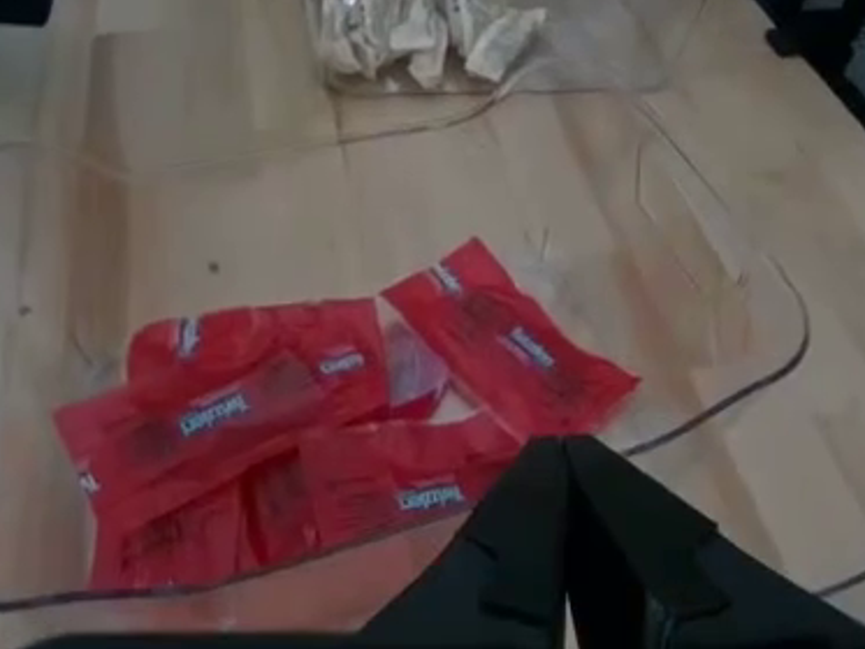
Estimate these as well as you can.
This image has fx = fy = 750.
What's the end-to-end length of the red packet near (553, 390)? Answer in meters. Answer in a sentence.
=> The span of the red packet near (553, 390) along its longest direction is 0.108 m.
How far away does the red packet near (553, 390) sit from the point where this was shot? Answer in meters. Answer in a sentence.
=> The red packet near (553, 390) sits 0.322 m from the camera.
